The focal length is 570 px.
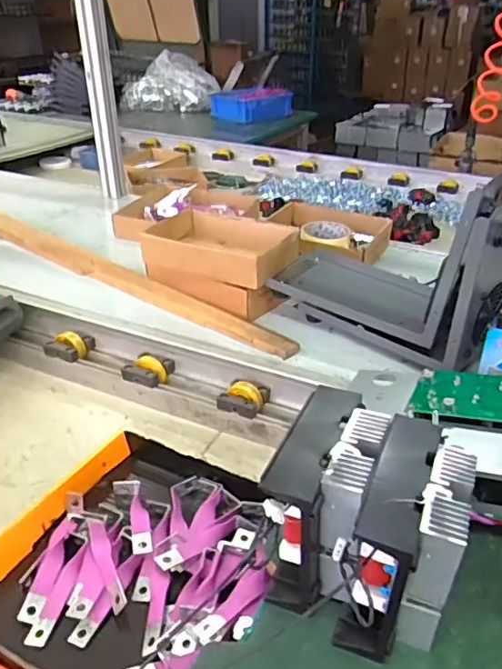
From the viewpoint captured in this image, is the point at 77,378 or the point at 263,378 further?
the point at 77,378

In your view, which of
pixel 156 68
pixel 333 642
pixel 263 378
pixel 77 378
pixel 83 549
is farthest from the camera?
pixel 156 68

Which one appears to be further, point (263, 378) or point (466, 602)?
point (263, 378)

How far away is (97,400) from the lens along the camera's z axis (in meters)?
0.797

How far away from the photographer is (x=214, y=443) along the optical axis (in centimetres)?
72.7

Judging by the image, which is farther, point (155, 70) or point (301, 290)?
point (155, 70)

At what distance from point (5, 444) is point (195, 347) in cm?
27.1

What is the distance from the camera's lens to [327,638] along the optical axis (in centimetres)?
41.5

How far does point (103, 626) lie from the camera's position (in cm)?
50.4

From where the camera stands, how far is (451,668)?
0.392m

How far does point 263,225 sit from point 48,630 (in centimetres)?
63.2

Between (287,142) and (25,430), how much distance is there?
72.98 inches

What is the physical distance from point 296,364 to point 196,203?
611mm

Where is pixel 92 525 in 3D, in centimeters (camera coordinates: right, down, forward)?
(-16.0, 19.4, 57.4)

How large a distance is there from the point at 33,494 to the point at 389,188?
1.261 metres

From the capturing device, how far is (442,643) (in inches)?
16.00

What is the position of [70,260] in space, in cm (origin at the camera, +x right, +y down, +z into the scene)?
(-30.9, -12.7, 100.1)

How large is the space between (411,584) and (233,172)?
154.1 cm

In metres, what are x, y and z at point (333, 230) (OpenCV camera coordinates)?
(0.151, -0.190, 1.037)

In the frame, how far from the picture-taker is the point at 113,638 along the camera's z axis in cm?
50.3

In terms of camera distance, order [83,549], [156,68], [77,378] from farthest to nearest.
[156,68], [77,378], [83,549]

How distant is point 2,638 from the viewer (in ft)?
1.622

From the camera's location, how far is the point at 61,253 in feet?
3.347
